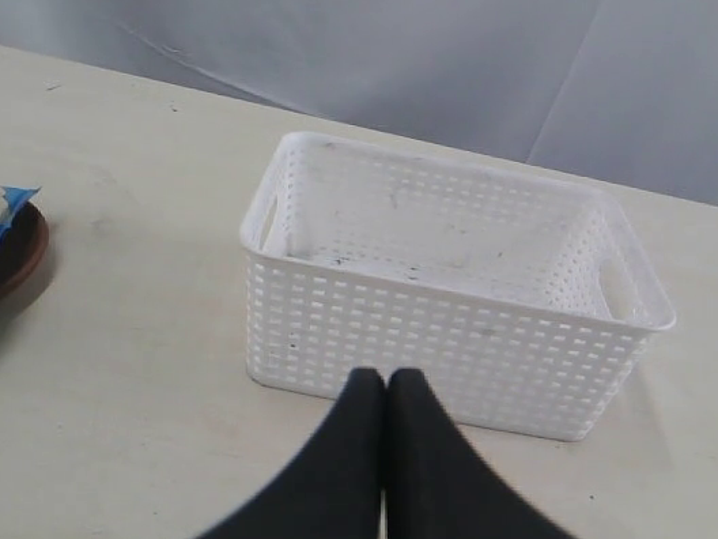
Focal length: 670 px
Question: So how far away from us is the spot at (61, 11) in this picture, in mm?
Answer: 875 mm.

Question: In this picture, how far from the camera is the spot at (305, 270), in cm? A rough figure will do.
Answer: 31 cm.

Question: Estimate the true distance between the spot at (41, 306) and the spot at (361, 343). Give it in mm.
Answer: 192 mm.

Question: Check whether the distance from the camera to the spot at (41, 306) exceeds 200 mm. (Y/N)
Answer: Y.

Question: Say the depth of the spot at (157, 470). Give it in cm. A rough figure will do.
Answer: 32 cm.

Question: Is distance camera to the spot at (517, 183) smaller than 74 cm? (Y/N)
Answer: Y.

